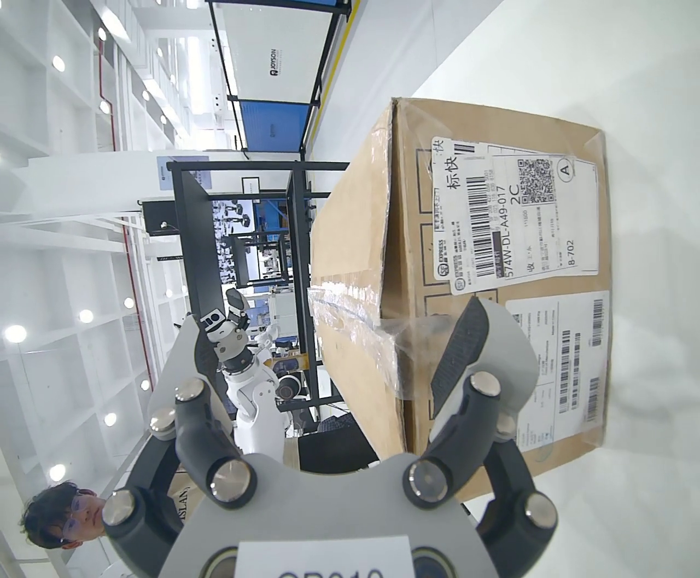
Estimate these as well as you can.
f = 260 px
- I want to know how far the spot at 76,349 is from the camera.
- Approx. 389.8 centimeters.
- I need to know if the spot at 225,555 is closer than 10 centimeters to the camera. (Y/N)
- Y.
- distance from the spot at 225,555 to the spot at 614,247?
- Approx. 26.1 centimeters.
